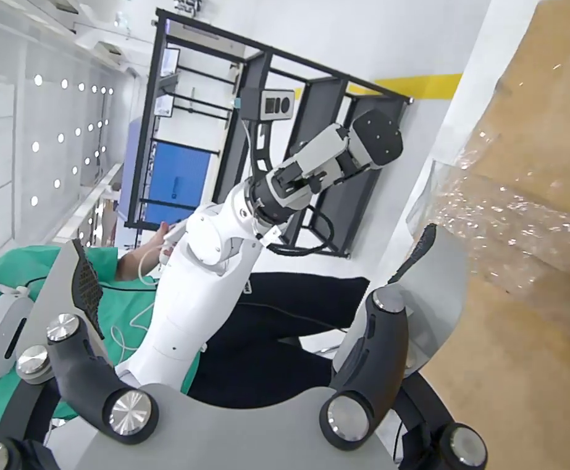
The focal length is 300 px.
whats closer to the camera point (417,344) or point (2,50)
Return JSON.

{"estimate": "point (417,344)"}

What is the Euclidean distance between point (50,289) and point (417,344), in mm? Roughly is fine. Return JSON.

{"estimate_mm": 112}

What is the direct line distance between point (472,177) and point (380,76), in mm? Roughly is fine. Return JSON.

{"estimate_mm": 1616}

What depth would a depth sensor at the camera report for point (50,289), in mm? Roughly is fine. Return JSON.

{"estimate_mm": 90}

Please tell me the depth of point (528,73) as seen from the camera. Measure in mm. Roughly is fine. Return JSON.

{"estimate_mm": 147}

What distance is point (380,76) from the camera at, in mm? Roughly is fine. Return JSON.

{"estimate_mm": 1530}

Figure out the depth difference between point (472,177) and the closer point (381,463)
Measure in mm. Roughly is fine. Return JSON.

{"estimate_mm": 119}

